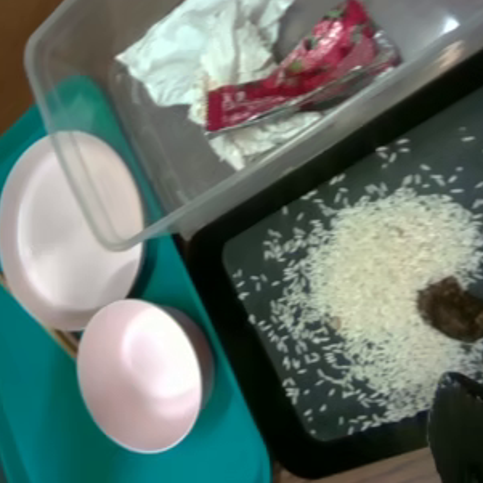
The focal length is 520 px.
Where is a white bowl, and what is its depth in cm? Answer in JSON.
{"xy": [145, 365], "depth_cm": 45.6}
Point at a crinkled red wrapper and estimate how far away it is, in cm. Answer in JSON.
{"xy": [340, 56], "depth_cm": 35.0}
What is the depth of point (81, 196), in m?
0.373
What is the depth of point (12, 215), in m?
0.540
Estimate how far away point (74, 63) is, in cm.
43.1
